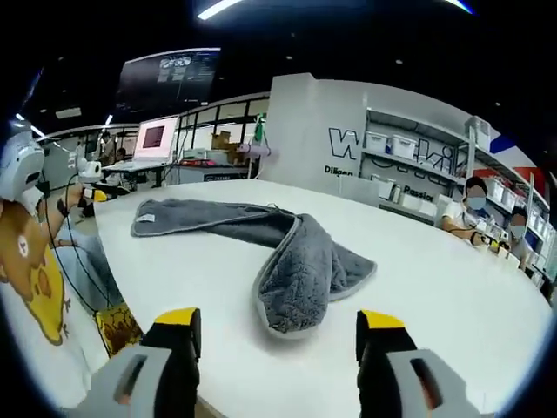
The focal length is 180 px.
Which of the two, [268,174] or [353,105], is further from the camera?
[268,174]

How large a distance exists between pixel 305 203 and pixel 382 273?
1.817 ft

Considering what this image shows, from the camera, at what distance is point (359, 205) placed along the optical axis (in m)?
1.001

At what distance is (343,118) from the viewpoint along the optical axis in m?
2.414

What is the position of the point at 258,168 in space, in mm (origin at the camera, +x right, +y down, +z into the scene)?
(-395, -1017, 3201)

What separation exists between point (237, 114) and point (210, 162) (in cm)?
223.9

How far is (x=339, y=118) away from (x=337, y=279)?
2.931m

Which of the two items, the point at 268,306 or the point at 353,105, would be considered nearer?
the point at 268,306

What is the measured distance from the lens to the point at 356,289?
10.20 inches

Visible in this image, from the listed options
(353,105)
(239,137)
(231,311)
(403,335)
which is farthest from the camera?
(239,137)

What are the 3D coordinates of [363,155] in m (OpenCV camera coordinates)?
(1.236, -1.026, 2.382)

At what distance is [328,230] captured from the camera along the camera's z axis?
517 millimetres

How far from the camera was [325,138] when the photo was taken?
263.5cm

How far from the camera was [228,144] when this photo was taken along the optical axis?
2902mm

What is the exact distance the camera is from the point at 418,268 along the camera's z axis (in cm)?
34.4

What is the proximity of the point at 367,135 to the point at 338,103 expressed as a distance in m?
0.999

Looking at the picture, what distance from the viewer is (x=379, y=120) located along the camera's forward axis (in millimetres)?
1982

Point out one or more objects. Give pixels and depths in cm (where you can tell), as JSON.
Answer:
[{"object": "half-folded towel", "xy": [286, 261], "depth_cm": 22.9}, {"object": "tabletop", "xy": [452, 286]}]
